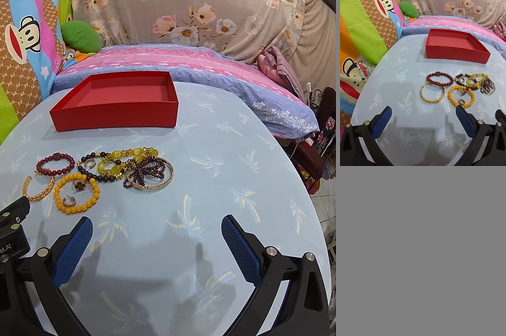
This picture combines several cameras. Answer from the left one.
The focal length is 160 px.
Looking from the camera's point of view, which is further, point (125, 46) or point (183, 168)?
point (125, 46)

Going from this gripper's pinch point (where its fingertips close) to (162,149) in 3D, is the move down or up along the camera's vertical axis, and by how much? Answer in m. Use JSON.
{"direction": "up", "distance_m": 0.070}

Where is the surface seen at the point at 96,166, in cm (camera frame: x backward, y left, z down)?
(-21.4, 10.2, -0.3)

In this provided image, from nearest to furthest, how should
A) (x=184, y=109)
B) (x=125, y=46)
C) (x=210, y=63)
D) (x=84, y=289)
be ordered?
(x=84, y=289) < (x=184, y=109) < (x=210, y=63) < (x=125, y=46)

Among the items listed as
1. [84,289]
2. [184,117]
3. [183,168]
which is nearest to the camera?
[84,289]

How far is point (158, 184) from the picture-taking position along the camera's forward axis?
0.666ft

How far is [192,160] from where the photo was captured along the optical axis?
0.235m

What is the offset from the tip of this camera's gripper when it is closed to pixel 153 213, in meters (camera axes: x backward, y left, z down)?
(-0.047, 0.008, 0.010)

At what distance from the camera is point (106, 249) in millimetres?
140

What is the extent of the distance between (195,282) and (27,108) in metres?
0.590

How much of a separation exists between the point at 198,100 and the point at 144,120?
7.49 inches

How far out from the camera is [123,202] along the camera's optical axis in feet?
0.591

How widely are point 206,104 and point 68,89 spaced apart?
468 mm

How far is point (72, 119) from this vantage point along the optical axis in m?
0.248

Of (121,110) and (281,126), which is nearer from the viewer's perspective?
(121,110)

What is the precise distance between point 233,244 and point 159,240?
0.084m

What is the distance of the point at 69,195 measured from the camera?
0.177 m

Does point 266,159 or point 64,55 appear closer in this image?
point 266,159

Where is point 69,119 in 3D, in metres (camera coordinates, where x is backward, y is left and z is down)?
(-0.247, 0.182, -0.093)

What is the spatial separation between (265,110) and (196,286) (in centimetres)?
65.1

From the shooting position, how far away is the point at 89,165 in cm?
21.5

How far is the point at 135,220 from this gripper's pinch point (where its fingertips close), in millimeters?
51

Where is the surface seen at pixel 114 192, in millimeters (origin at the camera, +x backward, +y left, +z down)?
(-189, 66, 30)

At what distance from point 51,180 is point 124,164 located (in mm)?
110

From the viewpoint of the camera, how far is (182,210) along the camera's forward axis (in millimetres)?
180

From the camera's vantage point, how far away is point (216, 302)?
10.9cm

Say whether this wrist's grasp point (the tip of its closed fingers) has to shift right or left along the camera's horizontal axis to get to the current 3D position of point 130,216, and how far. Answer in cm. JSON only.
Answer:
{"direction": "left", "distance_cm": 3.3}
